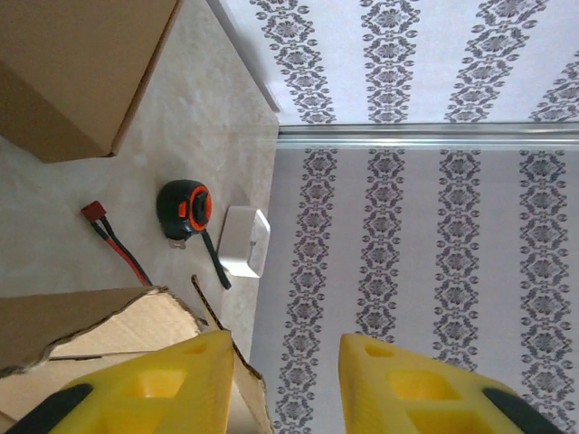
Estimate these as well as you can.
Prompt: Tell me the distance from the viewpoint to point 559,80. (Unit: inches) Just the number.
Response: 20.2

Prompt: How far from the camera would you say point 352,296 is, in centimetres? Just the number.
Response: 66.7

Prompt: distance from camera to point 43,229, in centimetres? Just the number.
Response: 22.9

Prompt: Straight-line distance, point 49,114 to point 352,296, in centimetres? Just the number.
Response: 58.0

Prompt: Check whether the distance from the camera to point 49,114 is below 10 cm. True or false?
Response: False

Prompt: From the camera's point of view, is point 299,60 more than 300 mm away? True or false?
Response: True

